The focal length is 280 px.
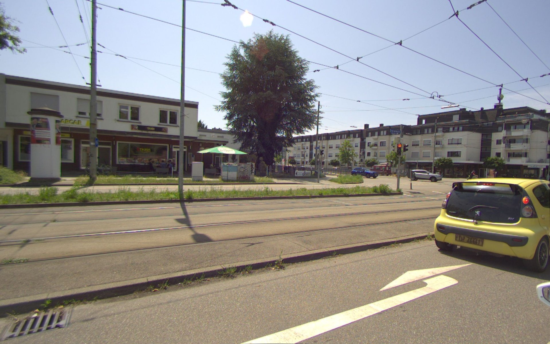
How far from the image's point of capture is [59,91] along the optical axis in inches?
871

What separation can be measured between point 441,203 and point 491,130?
73.8 m

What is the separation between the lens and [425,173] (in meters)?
40.2

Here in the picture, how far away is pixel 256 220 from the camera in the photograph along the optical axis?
753 centimetres

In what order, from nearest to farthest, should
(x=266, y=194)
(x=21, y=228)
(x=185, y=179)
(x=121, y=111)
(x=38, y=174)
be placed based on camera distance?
(x=21, y=228) < (x=266, y=194) < (x=38, y=174) < (x=185, y=179) < (x=121, y=111)

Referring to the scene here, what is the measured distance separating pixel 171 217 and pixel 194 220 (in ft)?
2.10

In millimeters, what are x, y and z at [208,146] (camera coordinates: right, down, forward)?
(-6956, -2618, 28436)

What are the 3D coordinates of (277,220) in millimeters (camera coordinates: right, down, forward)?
(10, 1192, 7525)

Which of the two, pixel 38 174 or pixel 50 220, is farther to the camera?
pixel 38 174

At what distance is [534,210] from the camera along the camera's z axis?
4.59m

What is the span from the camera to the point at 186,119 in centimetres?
2717

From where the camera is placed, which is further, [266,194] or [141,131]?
[141,131]

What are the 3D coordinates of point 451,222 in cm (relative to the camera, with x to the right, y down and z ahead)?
(324, 87, 525)

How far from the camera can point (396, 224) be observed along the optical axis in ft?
24.6

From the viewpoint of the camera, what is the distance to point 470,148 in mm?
64100

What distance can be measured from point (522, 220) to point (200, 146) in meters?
29.6

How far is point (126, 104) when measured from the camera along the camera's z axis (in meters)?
24.7

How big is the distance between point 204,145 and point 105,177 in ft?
45.5

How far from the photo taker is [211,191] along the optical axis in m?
11.7

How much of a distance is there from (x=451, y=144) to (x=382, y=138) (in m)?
16.6

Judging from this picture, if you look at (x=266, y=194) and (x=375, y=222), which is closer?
(x=375, y=222)

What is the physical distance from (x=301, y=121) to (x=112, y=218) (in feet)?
111

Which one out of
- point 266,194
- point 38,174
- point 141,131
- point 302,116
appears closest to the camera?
point 266,194
